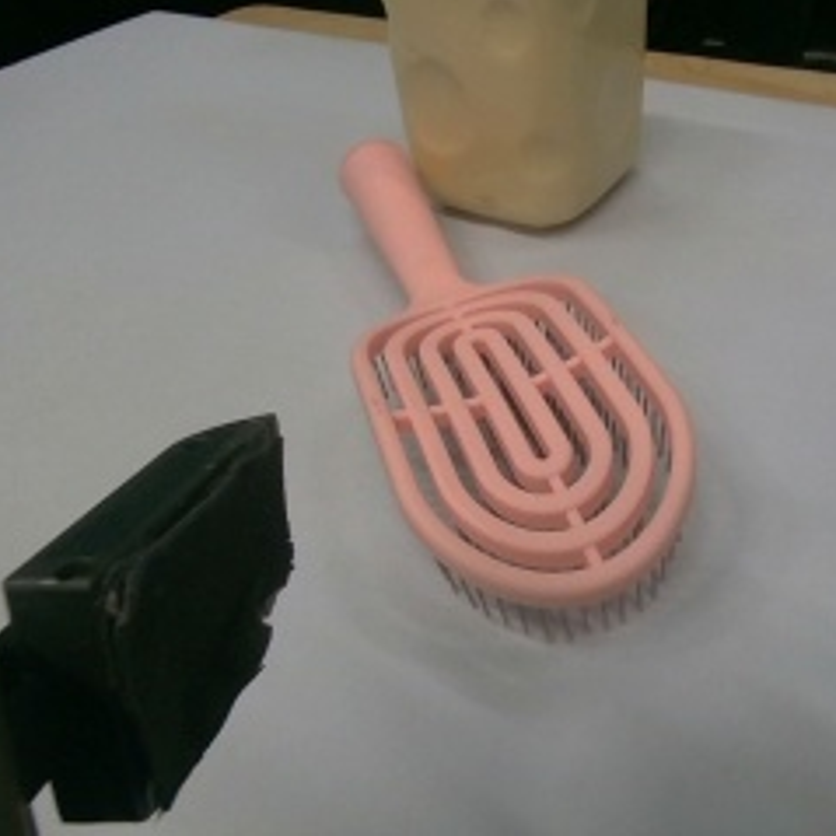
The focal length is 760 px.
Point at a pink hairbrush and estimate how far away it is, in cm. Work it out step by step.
Location: (526, 407)
Edges: (381, 456), (603, 304)
Size in the image = √((603 − 381)² + (456 − 304)²) = 269 px
Real size ≈ 7.4 cm
Depth = focal length × real size / size in the image = 760 × 7.4 / 269 = 20.9 cm
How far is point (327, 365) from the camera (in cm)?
26.4
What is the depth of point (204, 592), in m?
0.071
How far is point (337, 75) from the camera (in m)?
0.475
